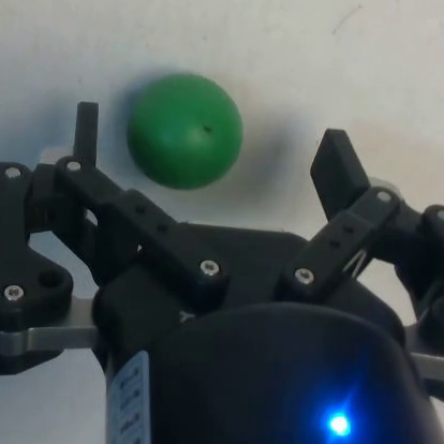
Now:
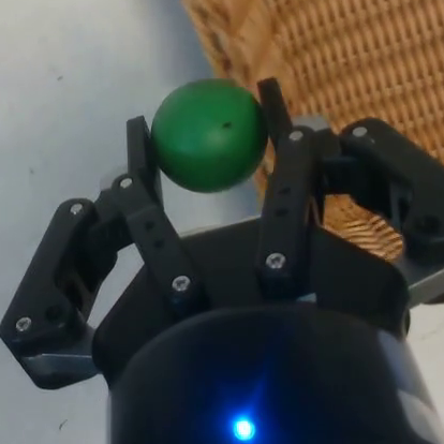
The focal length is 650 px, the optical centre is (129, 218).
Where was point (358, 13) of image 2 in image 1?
out of view
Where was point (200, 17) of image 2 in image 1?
out of view
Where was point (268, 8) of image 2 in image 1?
out of view
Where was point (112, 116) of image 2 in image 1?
out of view
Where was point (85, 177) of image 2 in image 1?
out of view
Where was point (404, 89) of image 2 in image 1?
out of view
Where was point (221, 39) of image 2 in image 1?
out of view
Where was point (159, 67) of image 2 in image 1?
out of view
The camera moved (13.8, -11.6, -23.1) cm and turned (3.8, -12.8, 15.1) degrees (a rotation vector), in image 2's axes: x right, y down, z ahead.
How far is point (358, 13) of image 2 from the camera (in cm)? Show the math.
In image 1: out of view, so can't triangulate
Estimated depth ≈ 33.8 cm
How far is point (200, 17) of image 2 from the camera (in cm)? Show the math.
In image 1: out of view, so can't triangulate
Estimated depth ≈ 29.5 cm
